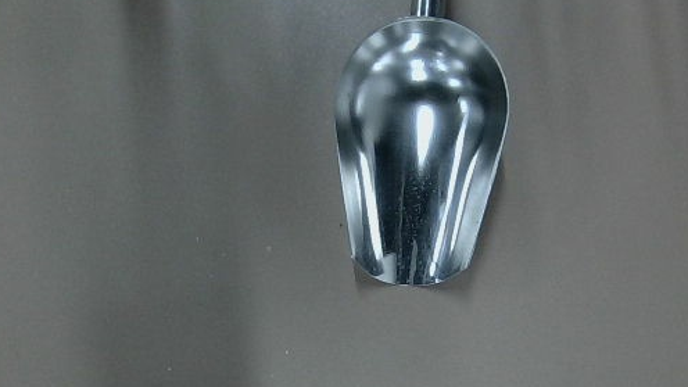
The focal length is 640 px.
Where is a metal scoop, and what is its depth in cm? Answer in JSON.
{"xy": [422, 92], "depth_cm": 35.9}
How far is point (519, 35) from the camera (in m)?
0.40
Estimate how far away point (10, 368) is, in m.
0.38
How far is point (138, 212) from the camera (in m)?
0.39
